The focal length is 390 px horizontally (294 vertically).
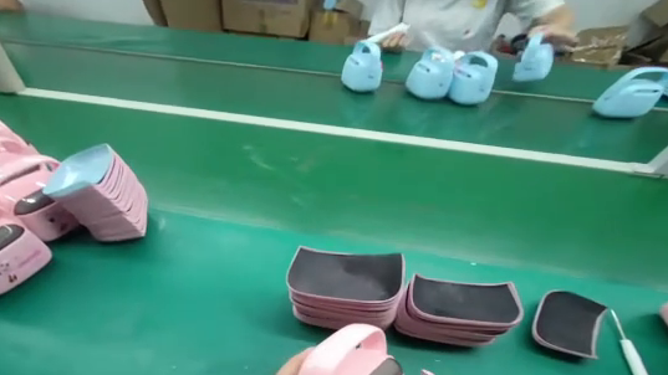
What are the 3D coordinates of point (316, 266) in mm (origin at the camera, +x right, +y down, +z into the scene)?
(-16, 98, 370)

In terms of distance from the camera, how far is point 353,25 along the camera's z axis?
2849 mm

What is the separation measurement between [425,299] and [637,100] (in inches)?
36.04

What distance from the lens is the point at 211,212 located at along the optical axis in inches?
22.45

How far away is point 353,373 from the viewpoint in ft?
0.793

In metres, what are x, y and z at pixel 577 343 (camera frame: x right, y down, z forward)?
(0.262, 0.217, 0.410)

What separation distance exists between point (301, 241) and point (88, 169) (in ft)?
0.915

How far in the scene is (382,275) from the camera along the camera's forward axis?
0.364 meters

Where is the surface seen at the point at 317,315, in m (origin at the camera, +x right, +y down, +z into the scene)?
(-0.013, 0.162, 0.357)

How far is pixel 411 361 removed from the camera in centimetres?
36.4

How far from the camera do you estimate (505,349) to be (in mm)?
397

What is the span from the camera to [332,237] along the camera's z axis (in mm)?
545

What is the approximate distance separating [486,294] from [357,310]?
0.513 ft

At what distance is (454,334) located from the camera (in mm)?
365

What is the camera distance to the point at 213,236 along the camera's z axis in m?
0.522
